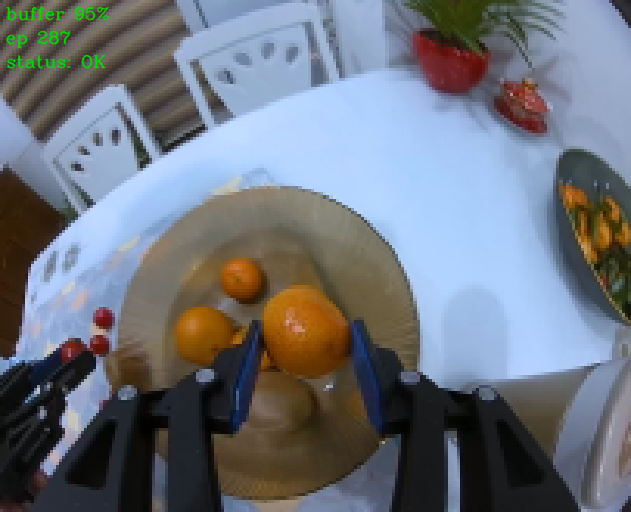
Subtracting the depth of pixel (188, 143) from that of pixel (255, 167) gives -7.7 cm.
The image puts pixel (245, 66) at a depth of 52.0 cm.
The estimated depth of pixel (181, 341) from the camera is 21.2 cm.
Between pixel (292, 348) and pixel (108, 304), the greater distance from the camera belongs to pixel (108, 304).
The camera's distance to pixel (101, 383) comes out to 24.9 cm.
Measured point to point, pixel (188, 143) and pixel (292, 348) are 50.0 cm apart.
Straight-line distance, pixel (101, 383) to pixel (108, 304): 11.8 cm.
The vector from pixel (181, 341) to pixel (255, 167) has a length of 27.0 cm.
